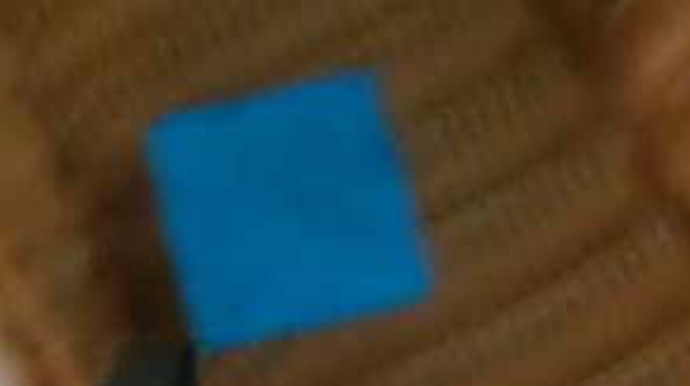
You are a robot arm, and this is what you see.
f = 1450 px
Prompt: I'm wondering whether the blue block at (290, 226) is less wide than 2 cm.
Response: no

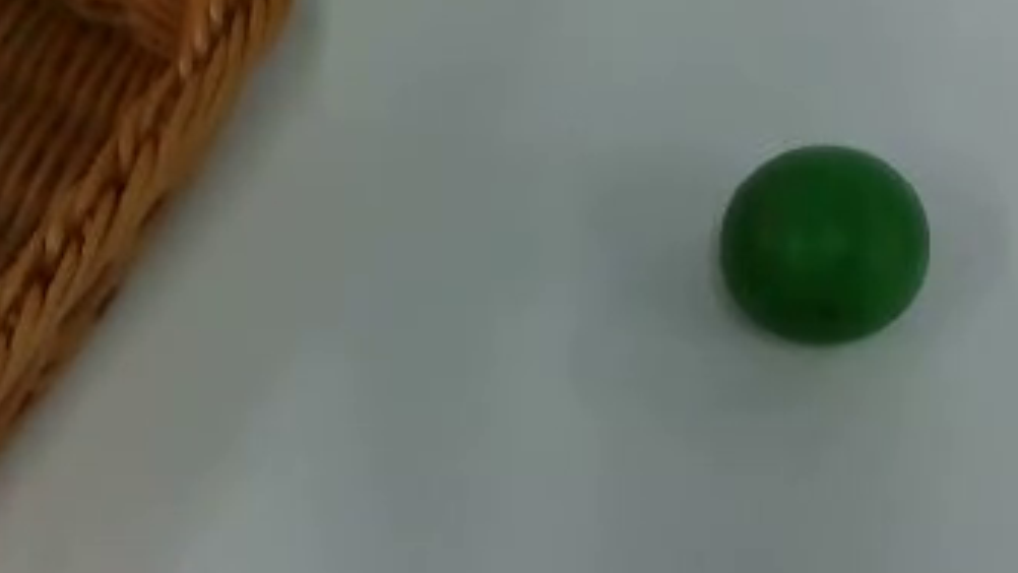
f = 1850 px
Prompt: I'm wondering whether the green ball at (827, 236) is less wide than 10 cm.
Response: yes

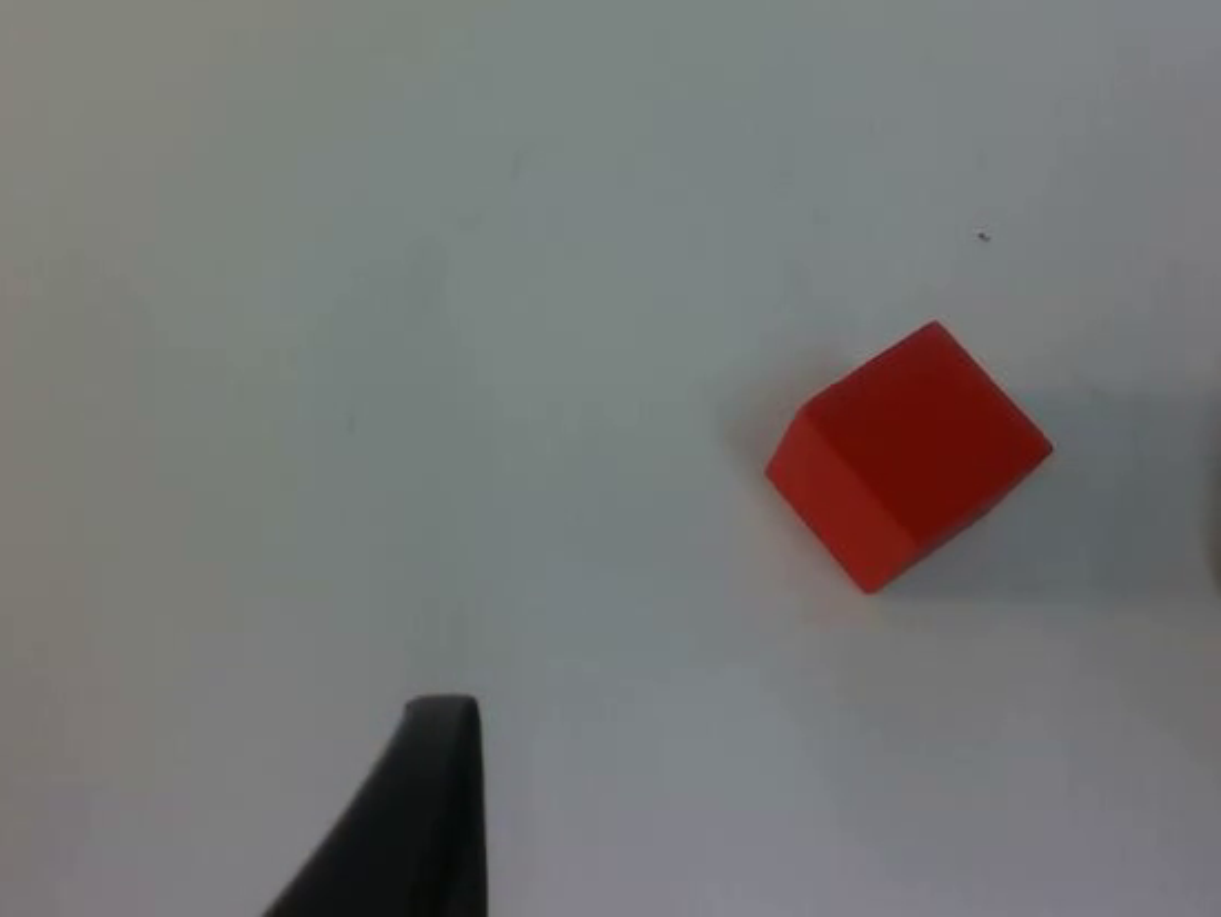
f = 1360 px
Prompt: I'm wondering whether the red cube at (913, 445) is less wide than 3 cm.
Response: no

